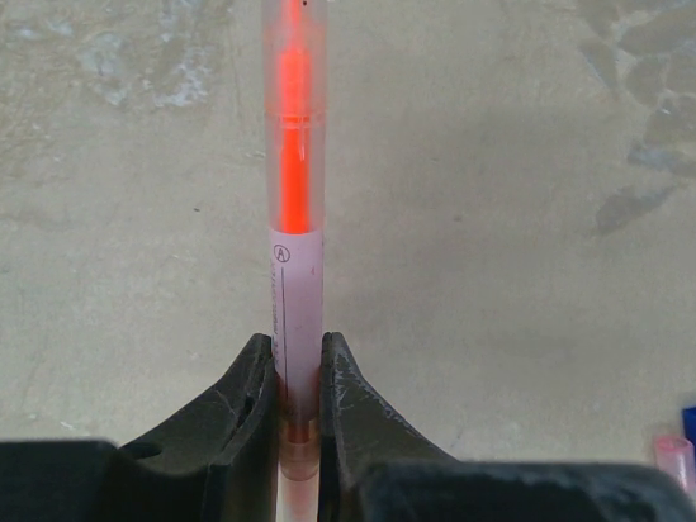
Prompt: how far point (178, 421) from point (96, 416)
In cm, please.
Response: Looks like 12.7 cm.

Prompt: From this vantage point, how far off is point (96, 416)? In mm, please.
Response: 192 mm.

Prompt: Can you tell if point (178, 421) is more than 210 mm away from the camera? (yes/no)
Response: no

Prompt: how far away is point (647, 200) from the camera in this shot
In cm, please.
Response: Around 20.7 cm.

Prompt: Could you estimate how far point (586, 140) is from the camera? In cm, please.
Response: I'd say 20.4 cm.

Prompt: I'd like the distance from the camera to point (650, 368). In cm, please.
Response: 21.1 cm from the camera.

